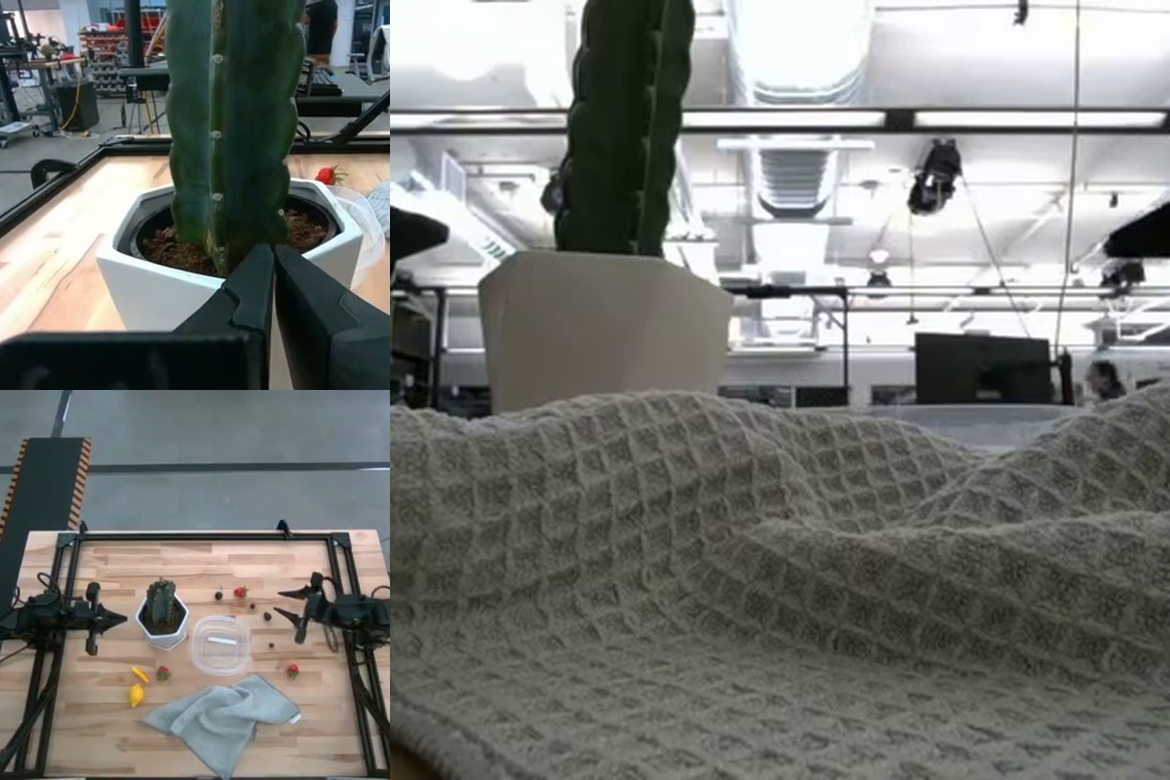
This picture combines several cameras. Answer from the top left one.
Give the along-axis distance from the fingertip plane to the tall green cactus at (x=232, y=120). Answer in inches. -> roughly 2.4 in
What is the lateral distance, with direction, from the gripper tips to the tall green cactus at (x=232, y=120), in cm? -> 1.4 cm to the left
